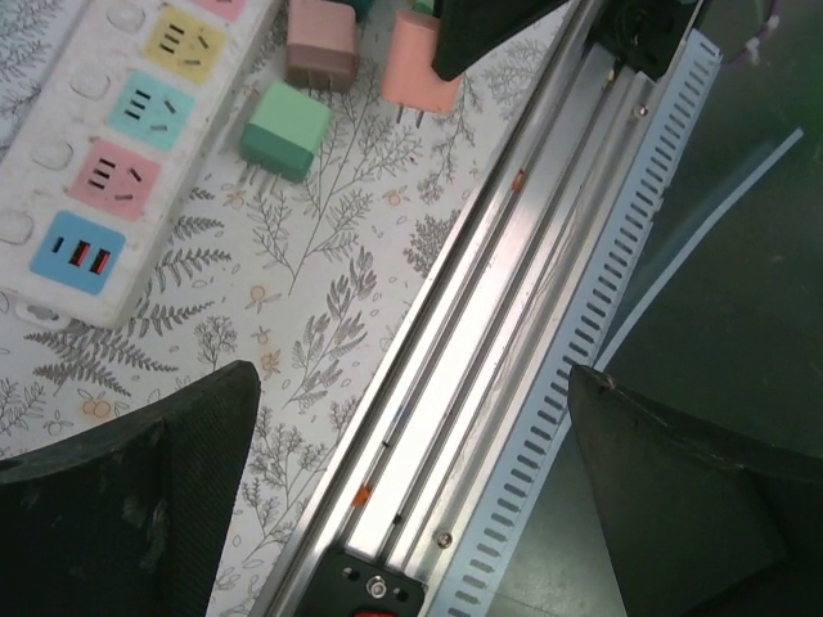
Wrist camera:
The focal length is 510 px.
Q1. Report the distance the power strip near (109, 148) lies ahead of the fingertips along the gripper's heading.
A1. 147 millimeters

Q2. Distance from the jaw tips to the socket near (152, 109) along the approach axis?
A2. 169 millimeters

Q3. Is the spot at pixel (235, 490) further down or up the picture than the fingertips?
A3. down

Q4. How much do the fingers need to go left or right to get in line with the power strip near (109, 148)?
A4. 157 millimeters to the left

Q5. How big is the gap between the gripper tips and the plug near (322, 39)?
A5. 239 millimeters

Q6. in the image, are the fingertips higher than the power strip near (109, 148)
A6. no

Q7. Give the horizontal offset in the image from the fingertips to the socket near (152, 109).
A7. 139 millimeters to the left

